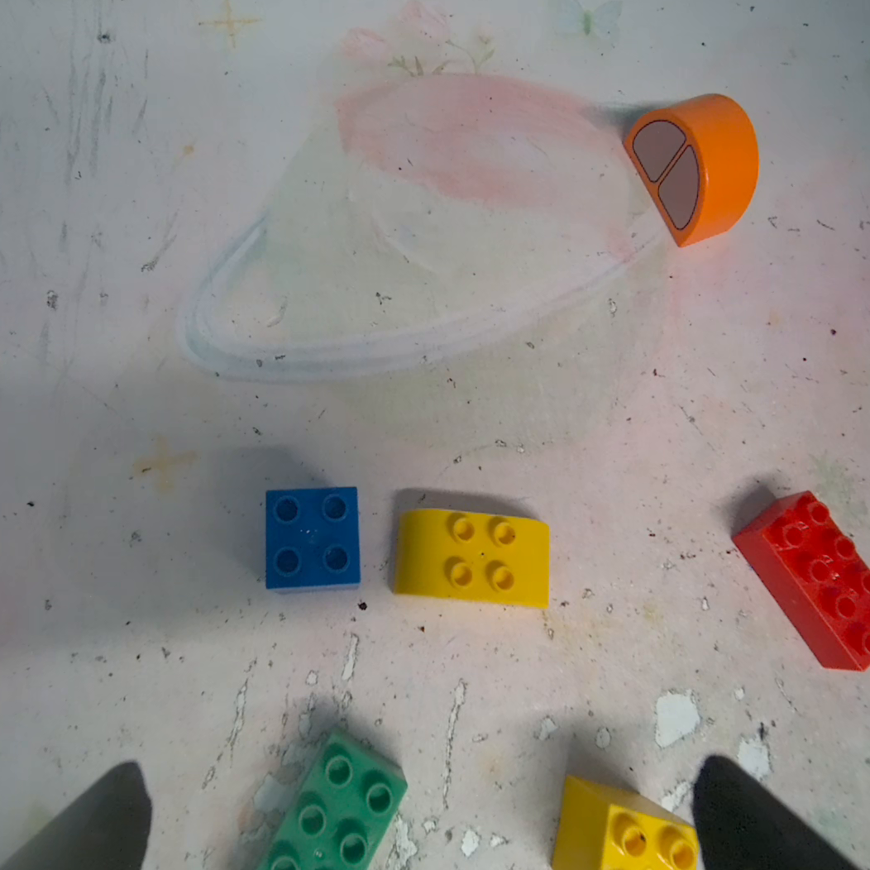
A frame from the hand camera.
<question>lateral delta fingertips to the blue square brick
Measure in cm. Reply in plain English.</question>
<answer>3.7 centimetres to the left.</answer>
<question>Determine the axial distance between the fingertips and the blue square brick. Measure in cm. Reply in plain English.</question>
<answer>Estimated 9.4 centimetres.</answer>
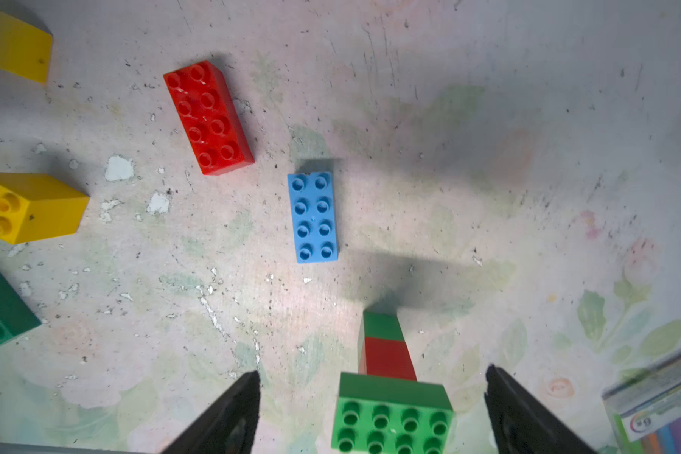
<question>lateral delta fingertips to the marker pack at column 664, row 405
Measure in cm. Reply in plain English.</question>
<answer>29.2 centimetres to the right.</answer>
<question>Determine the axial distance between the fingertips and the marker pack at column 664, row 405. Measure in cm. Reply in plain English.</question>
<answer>Estimated 9.4 centimetres.</answer>
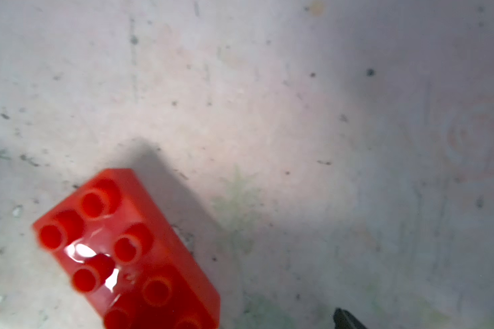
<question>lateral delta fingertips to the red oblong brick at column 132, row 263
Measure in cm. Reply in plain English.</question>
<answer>3.2 centimetres to the left.</answer>
